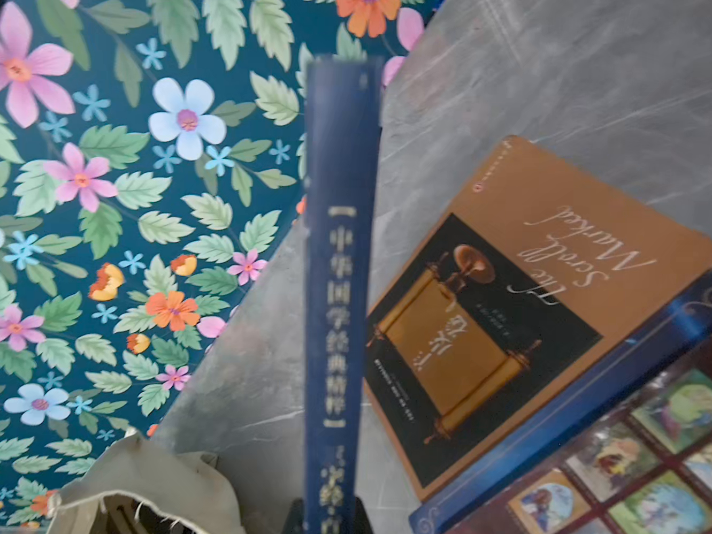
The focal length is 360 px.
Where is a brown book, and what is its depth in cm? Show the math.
Position in the image: (547, 264)
Opposite edges: (446, 209), (576, 377)
Size in the image = √((576 - 446)² + (377 - 209)²) = 212 px
Actual size ≈ 14.3 cm
Distance from the camera = focal length × actual size / size in the image = 360 × 14.3 / 212 = 24.3 cm
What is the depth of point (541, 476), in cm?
19.3
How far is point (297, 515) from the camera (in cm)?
8.7
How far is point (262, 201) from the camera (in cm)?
51.6
